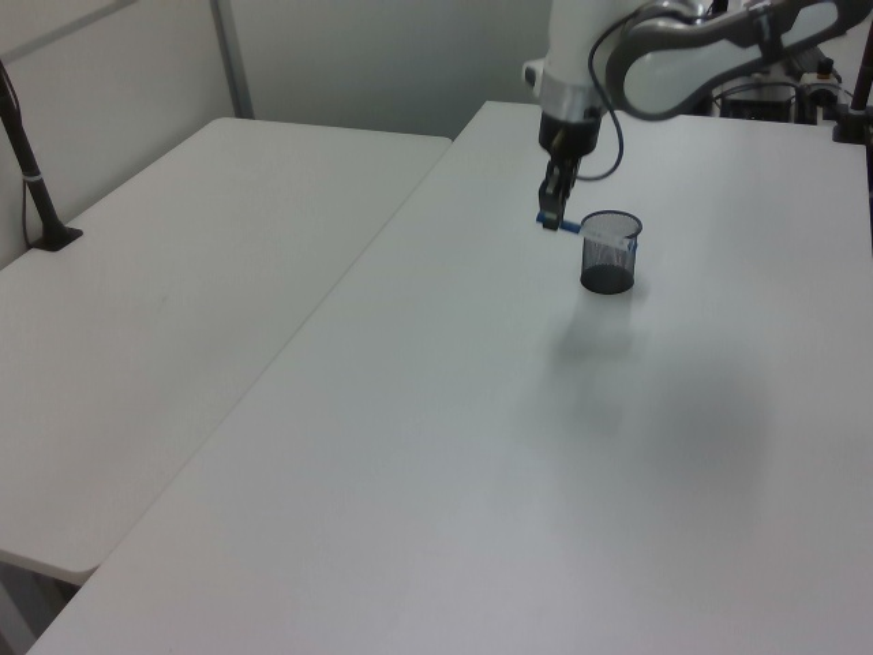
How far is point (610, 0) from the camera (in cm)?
90.0
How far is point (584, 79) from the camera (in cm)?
96.0
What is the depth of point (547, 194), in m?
1.050
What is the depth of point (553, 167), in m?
1.053
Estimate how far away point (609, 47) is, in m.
0.937
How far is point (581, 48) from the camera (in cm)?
93.4
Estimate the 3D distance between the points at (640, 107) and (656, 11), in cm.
10.9
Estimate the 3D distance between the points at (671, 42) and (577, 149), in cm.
21.5
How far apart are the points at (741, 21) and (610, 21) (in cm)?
15.3
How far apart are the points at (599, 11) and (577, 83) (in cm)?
8.8
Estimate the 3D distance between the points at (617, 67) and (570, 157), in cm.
18.2
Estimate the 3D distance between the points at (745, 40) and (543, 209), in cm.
34.6
